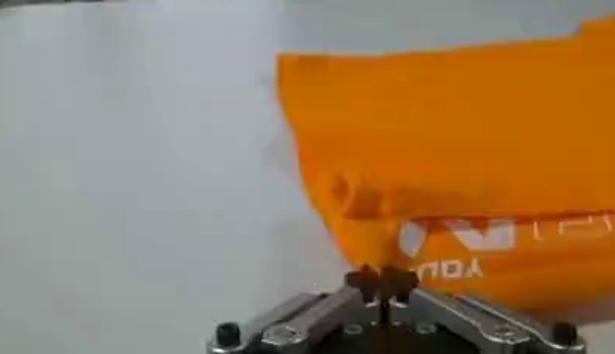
Which one is more in the foreground, pixel (485,285) or the shirt seen at (561,140)? pixel (485,285)
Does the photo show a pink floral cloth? No
Give me the depth of pixel (14,85). I need it in mm. 453
